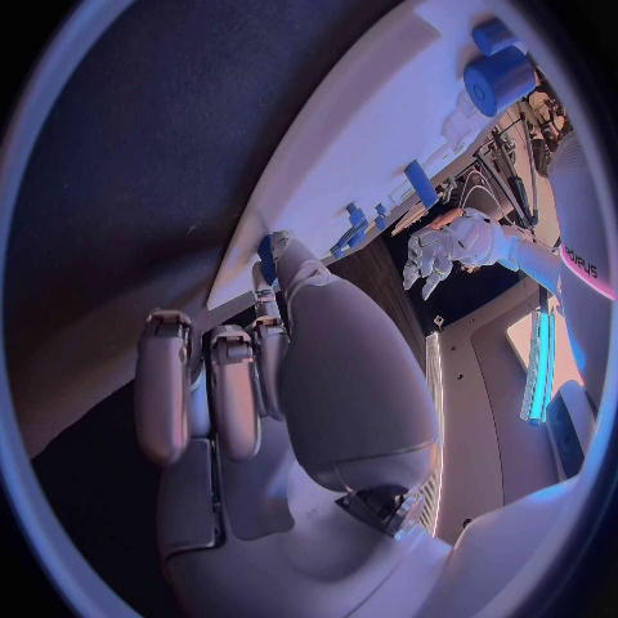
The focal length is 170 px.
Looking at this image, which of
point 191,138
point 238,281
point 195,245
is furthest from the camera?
point 238,281

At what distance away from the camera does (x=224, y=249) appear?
11.2 centimetres

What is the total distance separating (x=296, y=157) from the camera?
66 mm

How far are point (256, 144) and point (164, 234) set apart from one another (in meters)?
0.053

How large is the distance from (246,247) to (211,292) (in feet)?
0.203

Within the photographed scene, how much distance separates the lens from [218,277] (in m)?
0.136

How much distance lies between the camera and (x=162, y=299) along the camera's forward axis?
0.328ft

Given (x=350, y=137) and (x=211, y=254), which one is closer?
(x=350, y=137)

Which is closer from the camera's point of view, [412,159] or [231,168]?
[231,168]

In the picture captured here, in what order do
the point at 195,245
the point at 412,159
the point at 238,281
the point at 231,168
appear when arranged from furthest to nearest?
the point at 238,281 → the point at 412,159 → the point at 195,245 → the point at 231,168

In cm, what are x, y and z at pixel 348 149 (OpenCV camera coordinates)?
(2.2, -6.3, 7.1)

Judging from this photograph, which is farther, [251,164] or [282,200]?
[282,200]

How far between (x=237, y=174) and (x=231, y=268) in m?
0.076

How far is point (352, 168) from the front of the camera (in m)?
0.089

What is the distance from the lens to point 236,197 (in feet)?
0.259

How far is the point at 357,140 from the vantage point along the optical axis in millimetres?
67

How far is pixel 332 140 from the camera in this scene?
61mm

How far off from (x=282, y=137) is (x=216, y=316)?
203 mm

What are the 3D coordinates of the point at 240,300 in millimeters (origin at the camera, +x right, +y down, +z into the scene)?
(-92, -9, 240)

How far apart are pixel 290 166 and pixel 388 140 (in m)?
0.061

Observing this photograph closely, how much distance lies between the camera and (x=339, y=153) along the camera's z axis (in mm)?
71

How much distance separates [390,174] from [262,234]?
0.401 feet

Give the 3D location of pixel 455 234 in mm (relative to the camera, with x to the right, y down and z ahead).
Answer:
(355, -138, 304)
